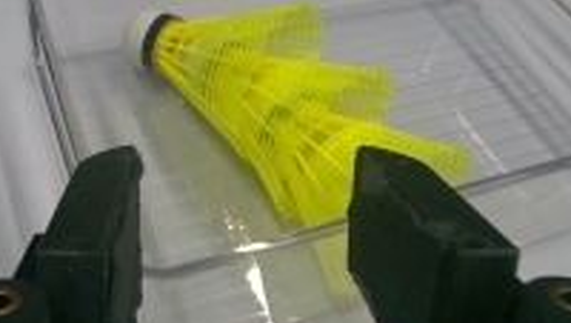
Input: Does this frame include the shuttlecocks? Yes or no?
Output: Yes
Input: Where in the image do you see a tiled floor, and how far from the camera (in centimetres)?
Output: I can't tell, because I don't see any tiled floor.
